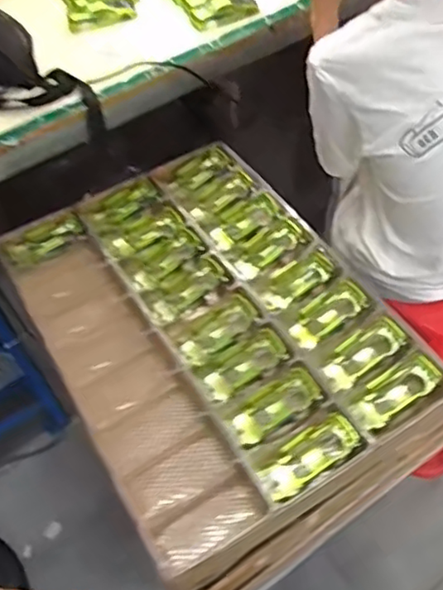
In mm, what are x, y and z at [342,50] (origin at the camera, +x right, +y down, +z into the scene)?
(165, -334, 842)

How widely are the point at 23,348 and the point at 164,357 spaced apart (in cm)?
51.3

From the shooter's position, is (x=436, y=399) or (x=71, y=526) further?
(x=71, y=526)

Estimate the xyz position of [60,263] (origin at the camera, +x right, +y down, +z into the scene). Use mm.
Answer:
(-276, -54, 1082)

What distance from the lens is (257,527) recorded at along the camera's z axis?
757 mm

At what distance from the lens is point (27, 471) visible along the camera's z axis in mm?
1525

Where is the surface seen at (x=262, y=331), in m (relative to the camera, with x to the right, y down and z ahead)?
(0.062, 0.054, 0.924)

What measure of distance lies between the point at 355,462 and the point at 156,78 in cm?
72.8

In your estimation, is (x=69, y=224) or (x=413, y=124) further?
(x=69, y=224)

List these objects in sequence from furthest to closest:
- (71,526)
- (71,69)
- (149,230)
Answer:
(71,526) > (71,69) > (149,230)

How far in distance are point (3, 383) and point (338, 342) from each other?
800 millimetres

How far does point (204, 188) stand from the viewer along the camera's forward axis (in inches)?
45.21

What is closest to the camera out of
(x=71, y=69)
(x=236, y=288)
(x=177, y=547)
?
(x=177, y=547)

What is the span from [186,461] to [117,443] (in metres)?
0.10

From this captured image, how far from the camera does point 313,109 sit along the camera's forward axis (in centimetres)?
95.1

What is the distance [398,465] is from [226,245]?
444mm

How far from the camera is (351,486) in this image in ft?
2.68

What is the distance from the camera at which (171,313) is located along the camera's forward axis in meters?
1.00

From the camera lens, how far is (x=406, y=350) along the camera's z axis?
34.85 inches

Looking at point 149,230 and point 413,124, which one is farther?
point 149,230

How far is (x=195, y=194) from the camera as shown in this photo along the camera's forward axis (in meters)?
1.15

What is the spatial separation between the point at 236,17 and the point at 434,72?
1.552 feet

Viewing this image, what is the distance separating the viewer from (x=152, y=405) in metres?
0.90
